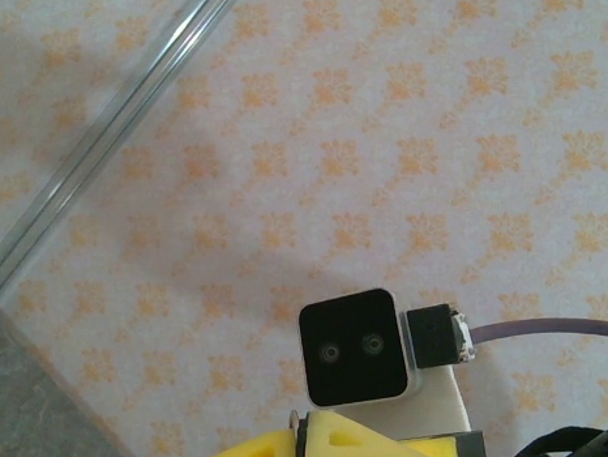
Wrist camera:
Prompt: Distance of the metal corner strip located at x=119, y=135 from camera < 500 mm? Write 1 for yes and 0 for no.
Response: 0

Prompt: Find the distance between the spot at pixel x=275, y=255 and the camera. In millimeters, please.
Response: 665 mm

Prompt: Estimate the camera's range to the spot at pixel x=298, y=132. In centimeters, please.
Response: 67 cm

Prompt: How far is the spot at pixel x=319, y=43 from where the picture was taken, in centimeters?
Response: 67 cm

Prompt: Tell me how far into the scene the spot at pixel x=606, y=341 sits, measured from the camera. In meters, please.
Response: 0.58 m

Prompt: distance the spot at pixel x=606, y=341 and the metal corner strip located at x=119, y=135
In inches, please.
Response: 26 in

